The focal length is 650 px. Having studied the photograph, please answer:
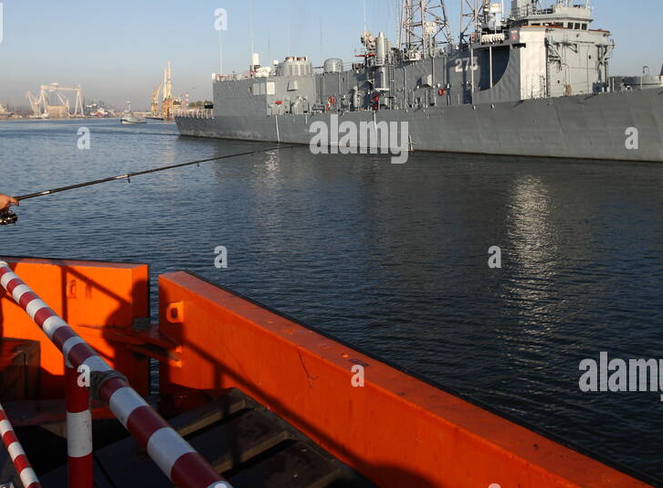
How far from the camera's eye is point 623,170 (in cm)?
3032

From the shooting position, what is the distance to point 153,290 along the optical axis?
45.4 feet

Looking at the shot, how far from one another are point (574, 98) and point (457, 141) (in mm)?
9680

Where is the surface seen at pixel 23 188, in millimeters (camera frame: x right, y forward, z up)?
(-15473, 33139, 2858)

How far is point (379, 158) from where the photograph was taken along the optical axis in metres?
44.8

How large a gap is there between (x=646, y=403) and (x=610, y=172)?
24.6m

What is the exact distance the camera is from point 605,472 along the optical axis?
10.4ft

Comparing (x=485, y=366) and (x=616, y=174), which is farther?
(x=616, y=174)

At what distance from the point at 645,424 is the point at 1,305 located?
23.3 feet

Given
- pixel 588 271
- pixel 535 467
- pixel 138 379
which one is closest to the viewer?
pixel 535 467

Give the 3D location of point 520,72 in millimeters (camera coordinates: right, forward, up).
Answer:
(11729, 38900, 10641)

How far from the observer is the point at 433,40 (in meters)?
51.0

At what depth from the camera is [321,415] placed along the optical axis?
15.3 ft

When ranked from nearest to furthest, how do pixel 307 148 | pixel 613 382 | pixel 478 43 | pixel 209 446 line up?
pixel 209 446 → pixel 613 382 → pixel 478 43 → pixel 307 148

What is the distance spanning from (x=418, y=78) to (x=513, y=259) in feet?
119

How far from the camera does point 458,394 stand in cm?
415

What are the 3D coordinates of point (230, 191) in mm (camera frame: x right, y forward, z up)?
(-4634, 30020, 2477)

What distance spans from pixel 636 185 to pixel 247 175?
2037cm

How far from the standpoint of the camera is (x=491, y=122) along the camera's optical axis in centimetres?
3995

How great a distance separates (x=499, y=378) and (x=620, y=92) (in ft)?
92.1

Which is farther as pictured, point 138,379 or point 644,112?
point 644,112

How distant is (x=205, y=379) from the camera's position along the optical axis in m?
6.12

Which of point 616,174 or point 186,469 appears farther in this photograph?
point 616,174
